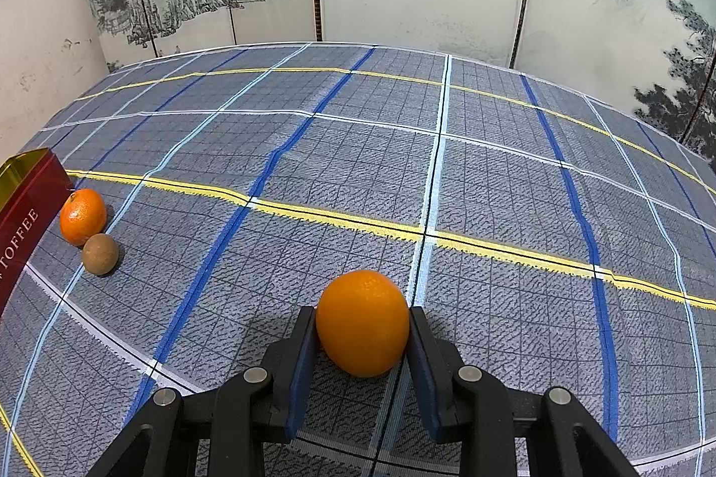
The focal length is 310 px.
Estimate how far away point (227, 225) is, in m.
0.164
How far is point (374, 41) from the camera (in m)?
0.661
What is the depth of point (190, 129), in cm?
24.0
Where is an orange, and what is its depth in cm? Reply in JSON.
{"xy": [362, 312], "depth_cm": 9.7}
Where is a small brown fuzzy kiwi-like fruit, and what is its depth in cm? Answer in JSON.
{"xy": [100, 251], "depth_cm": 13.0}
